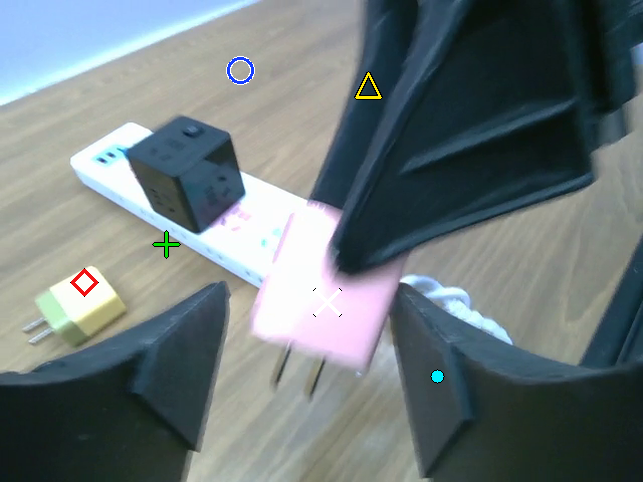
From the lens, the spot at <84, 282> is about 11.2 inches away.
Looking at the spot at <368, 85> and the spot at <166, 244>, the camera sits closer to the spot at <368, 85>.
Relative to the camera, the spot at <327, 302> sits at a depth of 4.8 inches.
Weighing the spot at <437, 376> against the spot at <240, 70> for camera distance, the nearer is the spot at <437, 376>.
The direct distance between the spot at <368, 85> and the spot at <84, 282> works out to 9.9 inches.
